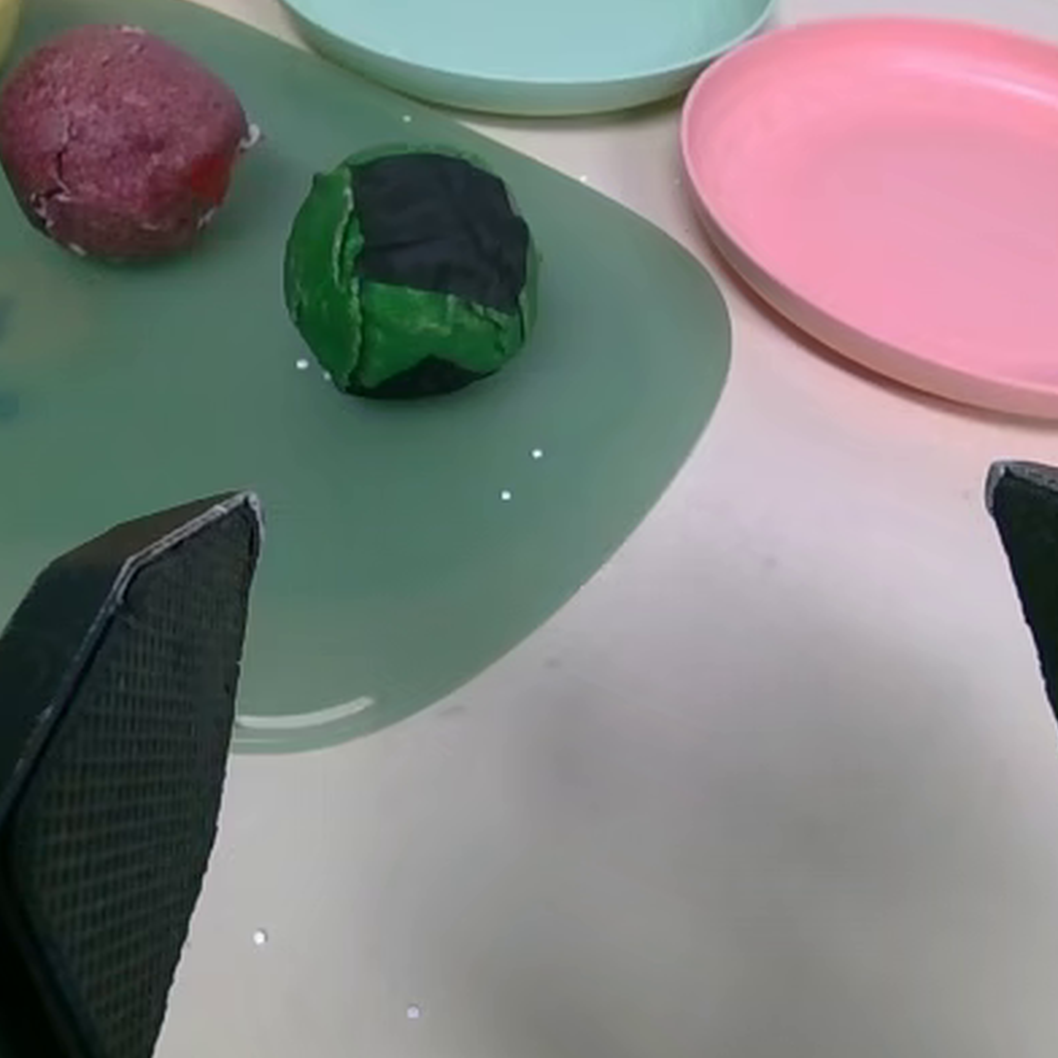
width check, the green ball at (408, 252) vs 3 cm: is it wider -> yes
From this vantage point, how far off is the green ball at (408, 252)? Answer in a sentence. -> Relative to the camera, the green ball at (408, 252) sits at a depth of 9.0 in.
